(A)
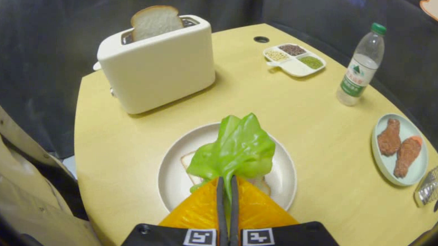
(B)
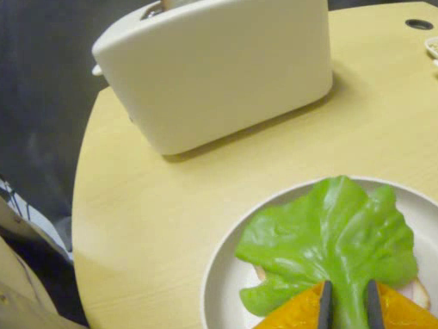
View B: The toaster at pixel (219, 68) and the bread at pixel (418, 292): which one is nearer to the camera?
the bread
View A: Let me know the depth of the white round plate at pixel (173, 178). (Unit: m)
0.26 meters
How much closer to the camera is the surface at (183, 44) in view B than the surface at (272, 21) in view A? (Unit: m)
0.48 meters
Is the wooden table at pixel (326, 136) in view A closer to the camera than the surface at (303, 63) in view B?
no
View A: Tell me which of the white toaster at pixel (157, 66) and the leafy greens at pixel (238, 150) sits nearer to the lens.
the leafy greens
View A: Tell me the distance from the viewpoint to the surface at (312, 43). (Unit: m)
0.60 meters
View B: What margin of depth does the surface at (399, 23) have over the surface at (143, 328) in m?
0.17 meters
